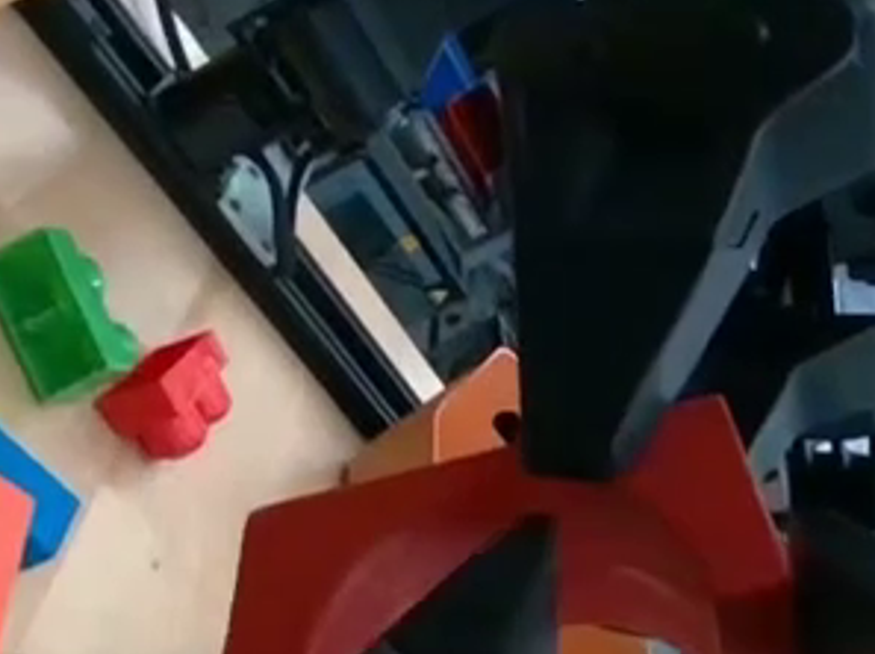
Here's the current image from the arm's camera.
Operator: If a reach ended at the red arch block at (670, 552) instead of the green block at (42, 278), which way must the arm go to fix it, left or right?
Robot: Left
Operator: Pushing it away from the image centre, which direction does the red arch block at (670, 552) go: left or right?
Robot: Right
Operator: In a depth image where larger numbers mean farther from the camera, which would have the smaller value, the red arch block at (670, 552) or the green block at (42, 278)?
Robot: The red arch block
